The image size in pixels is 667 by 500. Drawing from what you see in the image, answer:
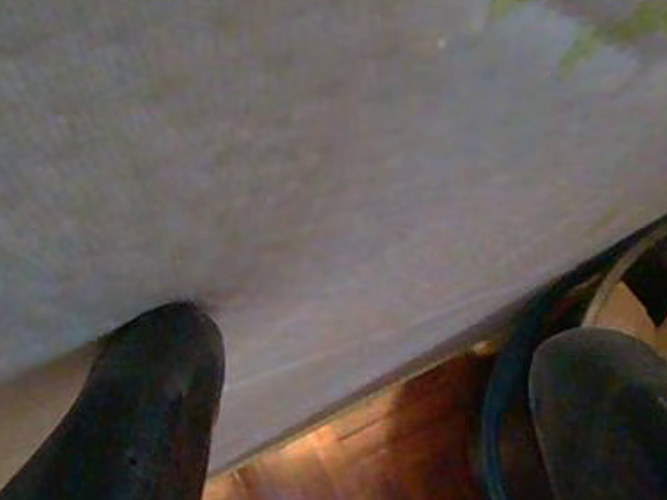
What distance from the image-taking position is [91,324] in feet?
0.288

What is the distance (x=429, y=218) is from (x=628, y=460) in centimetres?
5.6

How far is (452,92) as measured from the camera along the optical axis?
0.081 meters

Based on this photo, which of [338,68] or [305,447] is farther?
[305,447]

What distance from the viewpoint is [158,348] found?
8.6cm

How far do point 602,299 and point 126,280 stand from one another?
1.183 ft

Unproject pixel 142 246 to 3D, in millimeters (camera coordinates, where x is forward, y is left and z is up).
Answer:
(77, 21, 0)

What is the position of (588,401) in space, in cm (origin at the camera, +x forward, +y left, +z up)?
(8.4, -3.0, -1.8)

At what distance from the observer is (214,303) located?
108mm

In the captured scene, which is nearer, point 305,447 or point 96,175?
point 96,175

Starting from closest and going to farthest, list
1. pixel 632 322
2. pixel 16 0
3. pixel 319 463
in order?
pixel 16 0, pixel 632 322, pixel 319 463

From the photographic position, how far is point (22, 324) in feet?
0.255

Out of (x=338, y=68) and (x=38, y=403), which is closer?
(x=338, y=68)

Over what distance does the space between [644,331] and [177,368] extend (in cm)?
46.4

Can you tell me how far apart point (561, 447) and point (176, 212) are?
5.6 centimetres

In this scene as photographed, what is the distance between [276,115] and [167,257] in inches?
0.93

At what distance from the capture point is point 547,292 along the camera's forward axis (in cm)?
42.6

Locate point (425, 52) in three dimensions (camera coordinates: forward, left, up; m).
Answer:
(0.072, -0.009, 0.019)

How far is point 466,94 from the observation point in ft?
0.271

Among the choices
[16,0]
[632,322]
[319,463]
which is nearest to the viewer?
[16,0]

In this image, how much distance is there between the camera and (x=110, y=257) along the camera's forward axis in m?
0.076

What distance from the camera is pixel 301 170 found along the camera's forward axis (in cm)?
8.0
